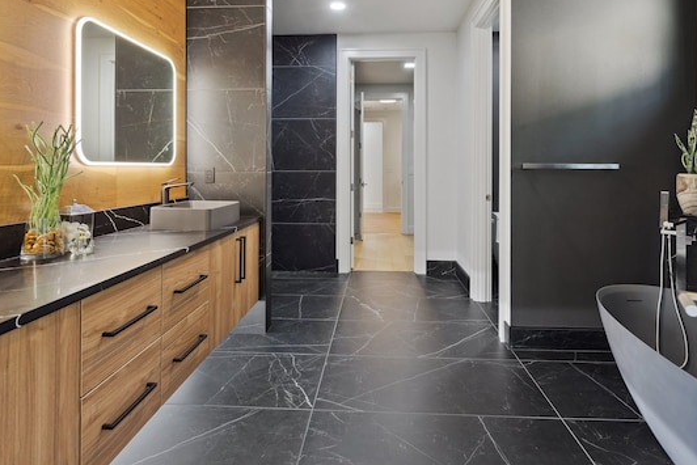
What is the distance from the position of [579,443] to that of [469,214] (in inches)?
102

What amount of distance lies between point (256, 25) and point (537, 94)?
1.86 m

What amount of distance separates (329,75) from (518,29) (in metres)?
2.57

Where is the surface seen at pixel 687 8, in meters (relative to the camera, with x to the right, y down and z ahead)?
(2.01, -1.33, 2.79)

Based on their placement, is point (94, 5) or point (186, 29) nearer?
point (94, 5)

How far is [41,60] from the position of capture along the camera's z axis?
6.15 ft

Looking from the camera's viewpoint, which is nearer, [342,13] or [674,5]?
[674,5]

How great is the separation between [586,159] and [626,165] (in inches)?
9.6

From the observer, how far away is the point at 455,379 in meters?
2.51

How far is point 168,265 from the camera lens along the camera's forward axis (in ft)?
5.65

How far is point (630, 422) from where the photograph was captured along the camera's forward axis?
2.08m

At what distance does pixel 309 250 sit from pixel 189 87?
7.89ft

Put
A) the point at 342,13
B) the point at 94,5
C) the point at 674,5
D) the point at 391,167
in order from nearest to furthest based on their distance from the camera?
the point at 94,5 → the point at 674,5 → the point at 342,13 → the point at 391,167

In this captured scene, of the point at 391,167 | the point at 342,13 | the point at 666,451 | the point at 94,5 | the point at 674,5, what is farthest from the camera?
the point at 391,167

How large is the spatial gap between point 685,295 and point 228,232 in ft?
6.51

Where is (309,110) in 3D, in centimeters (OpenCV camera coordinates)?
(-42, -131, 512)

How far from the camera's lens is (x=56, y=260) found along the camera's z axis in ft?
5.42

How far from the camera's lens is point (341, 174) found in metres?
5.14

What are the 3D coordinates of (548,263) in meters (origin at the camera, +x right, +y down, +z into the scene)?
(1.23, 0.19, 2.94)

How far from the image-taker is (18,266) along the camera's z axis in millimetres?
1551

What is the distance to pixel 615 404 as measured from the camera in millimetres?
2247

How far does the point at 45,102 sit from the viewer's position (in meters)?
1.90

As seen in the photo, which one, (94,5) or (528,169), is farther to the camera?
(528,169)
